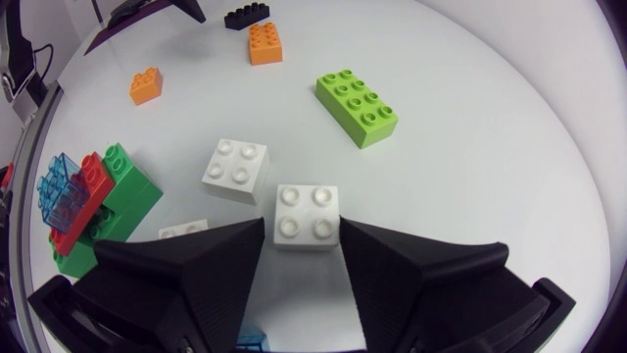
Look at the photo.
(1) Could you tell me whether the white brick would fit into a gap 2 centimetres wide?
[a] No [b] Yes
Solution: a
(2) What's the camera depth reading for the white brick?
[a] 2.3 centimetres [b] 5.0 centimetres [c] 1.1 centimetres [d] 10.7 centimetres
Solution: d
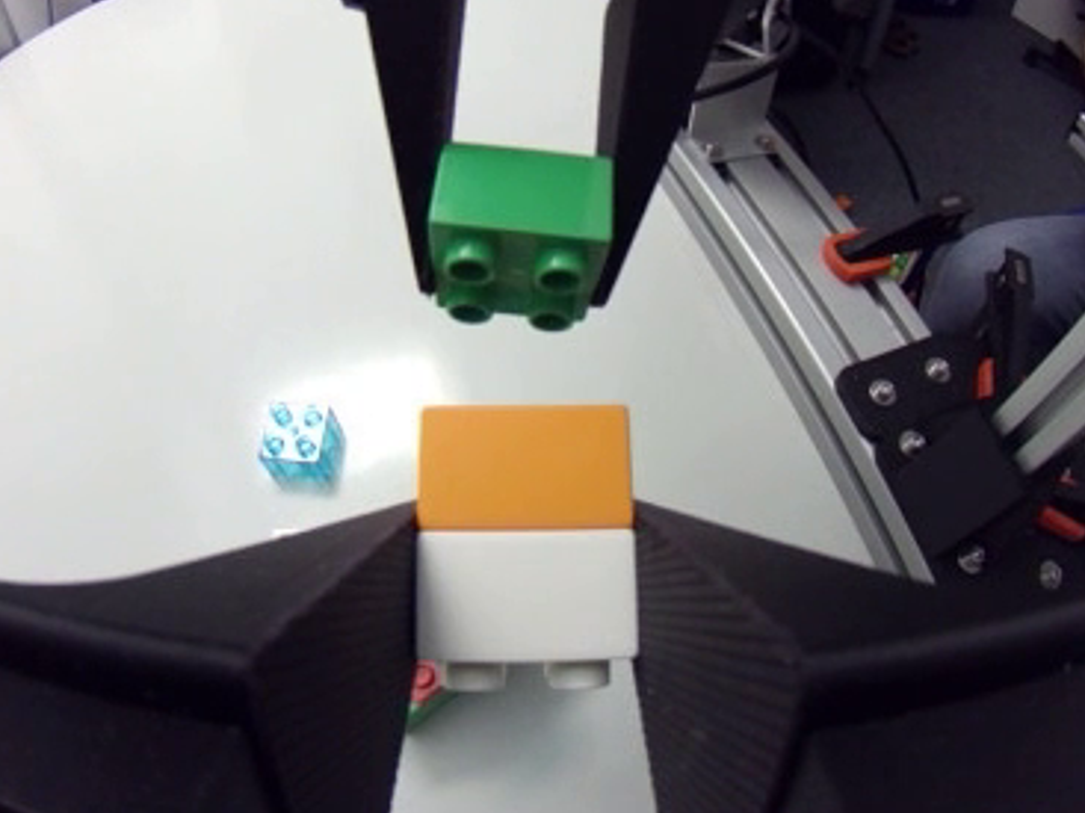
(3) Could you tell me whether the small green plastic duplo brick would fit into a gap 1 centimetre wide?
[a] Yes [b] No
Solution: b
(4) What's the camera depth reading for the small green plastic duplo brick?
[a] 11.1 centimetres [b] 3.0 centimetres [c] 5.8 centimetres
Solution: a
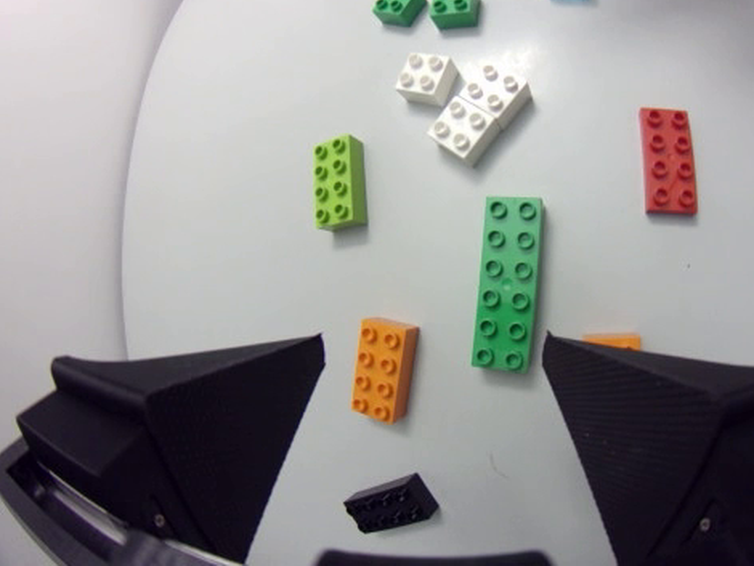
(5) Could you tell me whether the long green brick at column 510, row 281 would fit into a gap 1.3 centimetres wide?
[a] Yes [b] No
Solution: b
(6) What's the camera depth reading for the black brick at column 389, row 502?
[a] 20.2 centimetres [b] 31.9 centimetres [c] 12.8 centimetres
Solution: a
